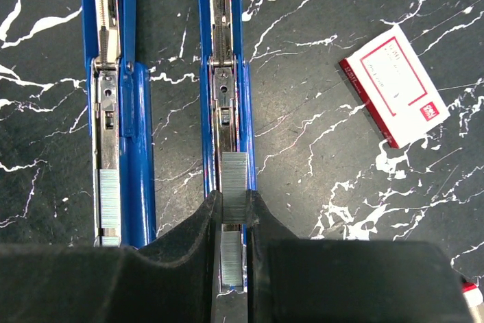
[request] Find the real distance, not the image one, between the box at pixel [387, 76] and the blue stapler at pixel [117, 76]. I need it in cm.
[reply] 16.2
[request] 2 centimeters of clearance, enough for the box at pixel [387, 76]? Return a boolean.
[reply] false
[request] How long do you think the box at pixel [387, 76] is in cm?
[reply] 6.8
